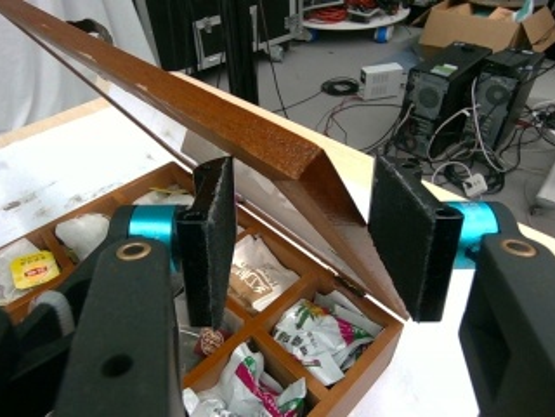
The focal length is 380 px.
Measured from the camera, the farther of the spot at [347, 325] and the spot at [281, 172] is the spot at [347, 325].
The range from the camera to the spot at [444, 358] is 10 inches.
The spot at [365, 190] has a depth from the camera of 16 inches.
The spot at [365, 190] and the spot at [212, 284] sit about 14 inches from each other.
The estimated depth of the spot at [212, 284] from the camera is 3 inches.
